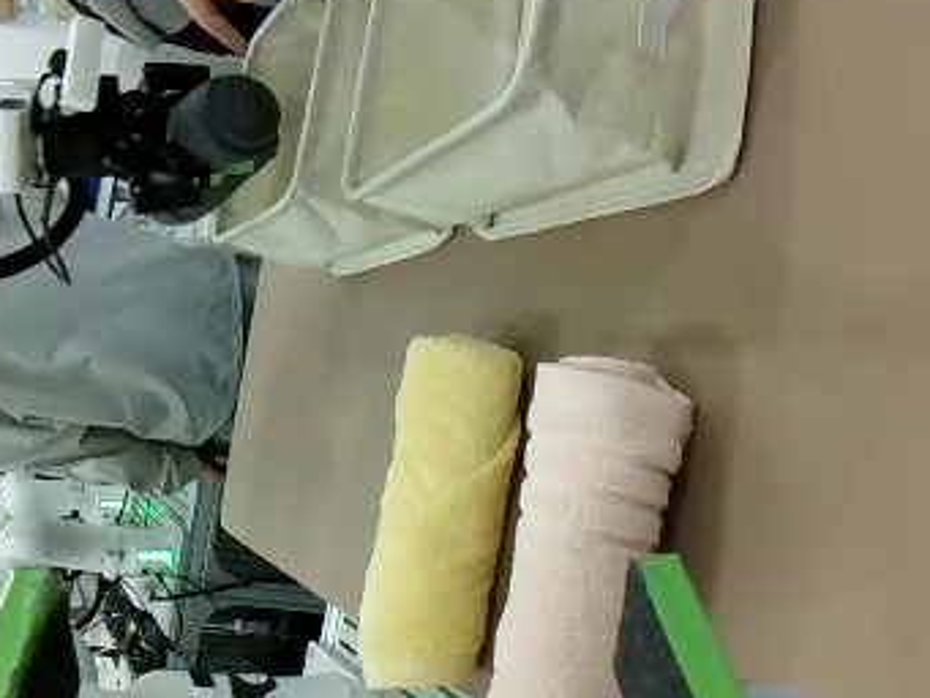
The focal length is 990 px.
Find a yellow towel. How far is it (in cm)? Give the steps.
Pixel: (456, 423)
Edge pixels: (411, 687), (472, 340)
Size in pixels = sqrt((472 - 411)**2 + (687 - 340)**2) = 352 px
True size ~ 21.7 cm
Depth = focal length * true size / size in pixels = 990 * 21.7 / 352 = 61.0 cm
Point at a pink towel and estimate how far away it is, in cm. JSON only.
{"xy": [609, 429], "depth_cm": 44.8}
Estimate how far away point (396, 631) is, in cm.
58.8
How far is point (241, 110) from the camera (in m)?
0.784
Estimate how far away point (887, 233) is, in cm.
37.9
